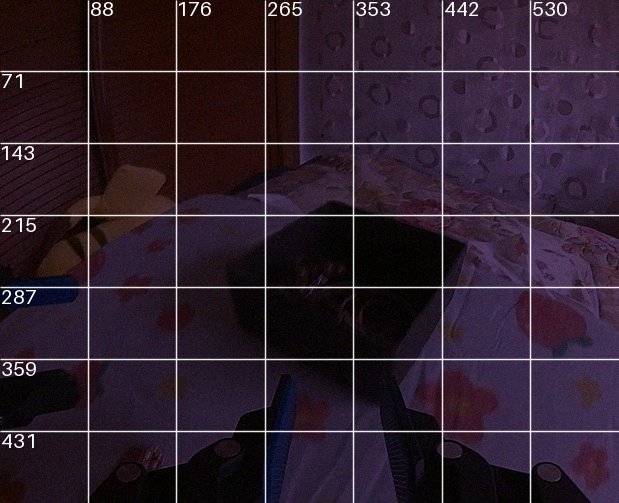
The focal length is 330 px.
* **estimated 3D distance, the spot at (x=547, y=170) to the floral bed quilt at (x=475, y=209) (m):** 0.93
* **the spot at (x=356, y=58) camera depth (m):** 1.84
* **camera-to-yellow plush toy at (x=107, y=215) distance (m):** 0.63
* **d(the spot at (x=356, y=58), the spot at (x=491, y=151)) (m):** 0.99
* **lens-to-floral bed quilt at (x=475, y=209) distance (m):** 1.07
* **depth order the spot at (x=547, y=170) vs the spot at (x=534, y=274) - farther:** spot at (x=547, y=170)
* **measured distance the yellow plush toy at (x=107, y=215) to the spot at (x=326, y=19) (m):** 1.92
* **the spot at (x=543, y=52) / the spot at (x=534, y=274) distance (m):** 1.41
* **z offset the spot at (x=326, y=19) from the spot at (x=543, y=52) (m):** 0.58
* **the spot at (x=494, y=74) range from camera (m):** 1.45
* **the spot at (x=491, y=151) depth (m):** 1.67
